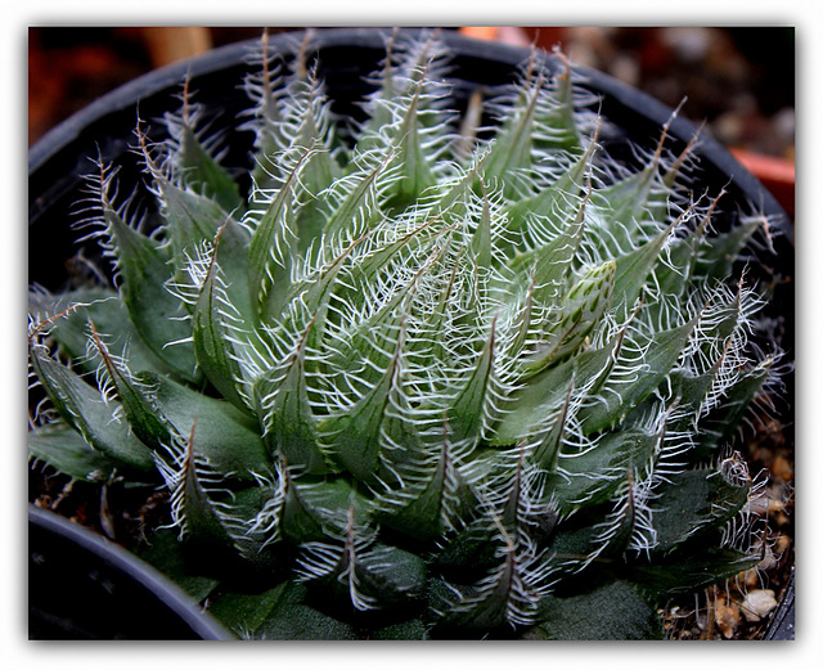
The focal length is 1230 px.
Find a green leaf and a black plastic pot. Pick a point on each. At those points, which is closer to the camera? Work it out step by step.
Green leaf: pixel (152, 297), depth ≈ 13.0 cm
Black plastic pot: pixel (347, 90), depth ≈ 16.1 cm
Compare the depths: 13.0 < 16.1
Answer: green leaf
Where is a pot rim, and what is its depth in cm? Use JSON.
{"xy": [378, 43], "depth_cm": 15.9}
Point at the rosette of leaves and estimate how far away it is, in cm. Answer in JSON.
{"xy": [416, 363], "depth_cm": 11.9}
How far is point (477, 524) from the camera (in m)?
0.116
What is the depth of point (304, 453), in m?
0.117
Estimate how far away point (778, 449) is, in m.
0.145
